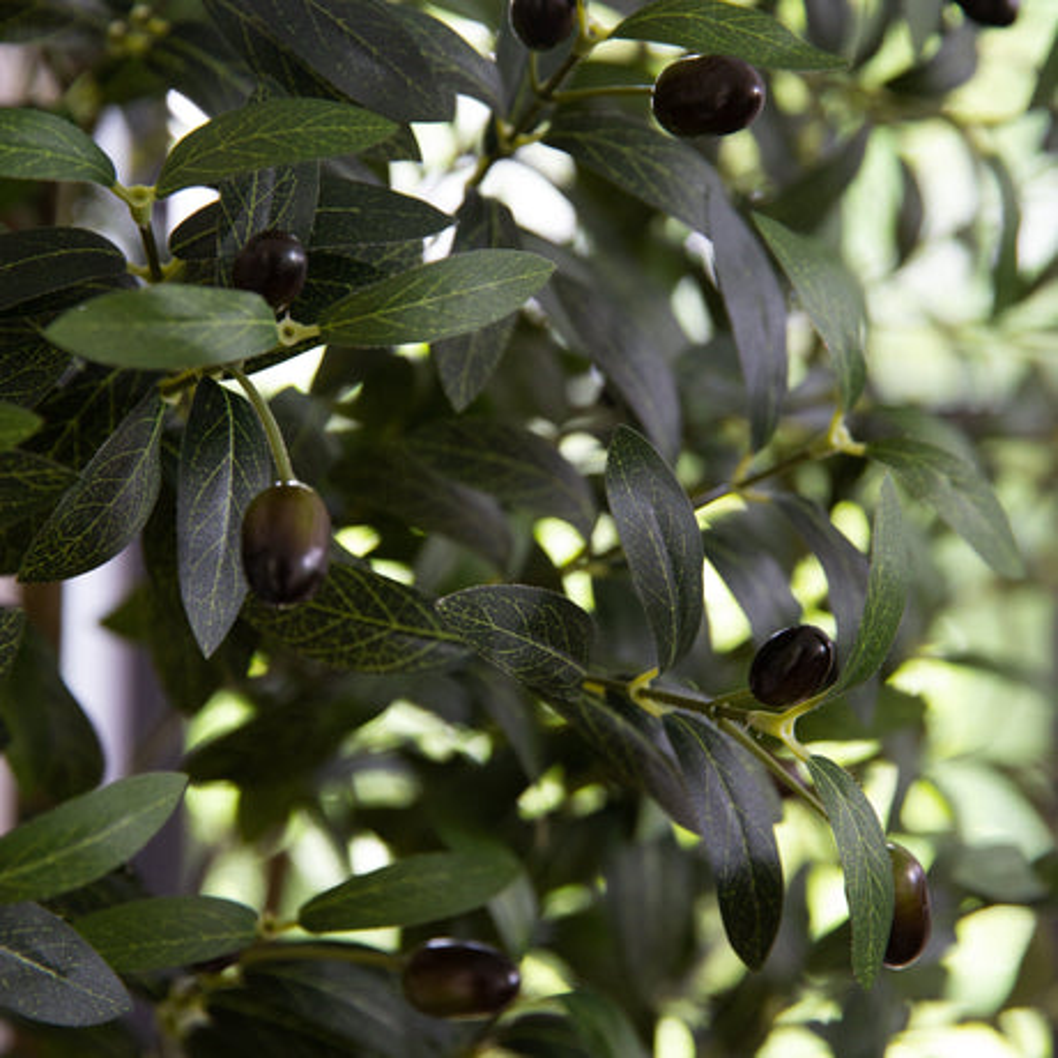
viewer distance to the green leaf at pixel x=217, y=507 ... 37 cm.
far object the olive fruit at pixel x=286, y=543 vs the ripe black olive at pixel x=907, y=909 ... The ripe black olive.
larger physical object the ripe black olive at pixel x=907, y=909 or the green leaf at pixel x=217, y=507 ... The green leaf.
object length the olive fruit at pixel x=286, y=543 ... 2 cm.
